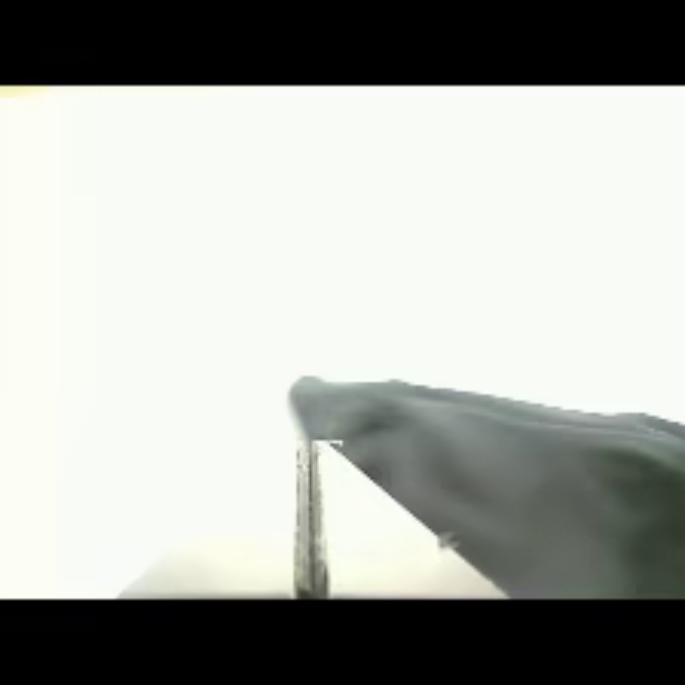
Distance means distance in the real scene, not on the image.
Euclidean the spot at pixel (340, 252)–the spot at pixel (246, 206):
7 cm
the spot at pixel (597, 108) distance from viewpoint:
59 cm
deeper object, the spot at pixel (163, 243) vs the spot at pixel (530, 151):
The spot at pixel (530, 151)
range to the spot at pixel (472, 212):
54 cm
true distance the spot at pixel (472, 212) to the spot at pixel (530, 151):
8 cm
